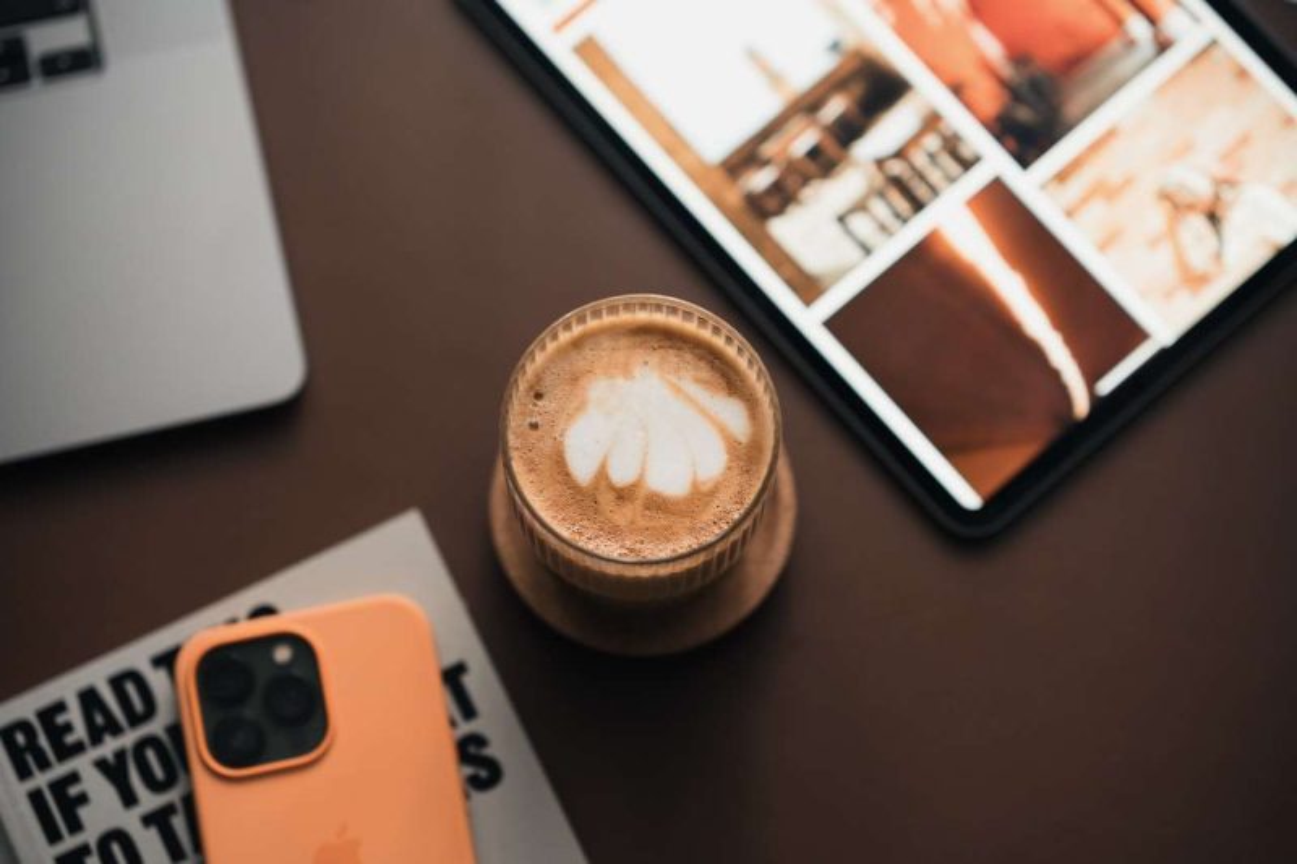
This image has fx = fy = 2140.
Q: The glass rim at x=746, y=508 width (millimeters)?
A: Edge to edge, the glass rim at x=746, y=508 spans 76 millimetres.
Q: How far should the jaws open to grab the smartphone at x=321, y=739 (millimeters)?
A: The width of the smartphone at x=321, y=739 is 87 millimetres.
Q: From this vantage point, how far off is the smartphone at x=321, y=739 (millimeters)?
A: From where the picture was taken, the smartphone at x=321, y=739 is about 614 millimetres away.
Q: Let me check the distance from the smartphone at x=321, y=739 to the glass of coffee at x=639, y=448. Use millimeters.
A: Measured in 3D, the distance from the smartphone at x=321, y=739 to the glass of coffee at x=639, y=448 is 126 millimetres.
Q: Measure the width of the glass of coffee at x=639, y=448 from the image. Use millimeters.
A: Measured across, the glass of coffee at x=639, y=448 comes to 77 millimetres.
